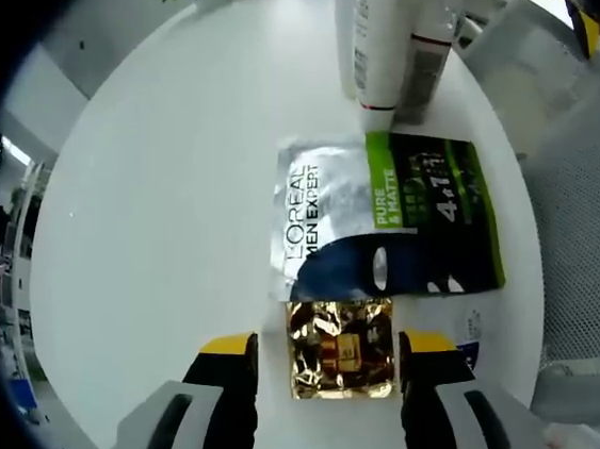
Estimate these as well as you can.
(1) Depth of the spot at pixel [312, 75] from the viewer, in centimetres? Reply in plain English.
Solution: Relative to the camera, the spot at pixel [312, 75] sits at a depth of 19.3 centimetres.
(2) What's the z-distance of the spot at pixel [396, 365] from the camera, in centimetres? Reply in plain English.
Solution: Measured from the camera, the spot at pixel [396, 365] is 10.5 centimetres away.
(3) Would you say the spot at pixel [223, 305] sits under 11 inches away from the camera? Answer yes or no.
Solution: Yes.
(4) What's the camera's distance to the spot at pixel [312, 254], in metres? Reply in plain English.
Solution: The distance from the camera to the spot at pixel [312, 254] is 0.134 metres.
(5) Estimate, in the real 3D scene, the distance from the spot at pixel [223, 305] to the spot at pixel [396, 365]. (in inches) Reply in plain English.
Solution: Between the spot at pixel [223, 305] and the spot at pixel [396, 365], the distance is 4.6 inches.
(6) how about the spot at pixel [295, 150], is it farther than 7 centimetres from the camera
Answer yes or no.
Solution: Yes.
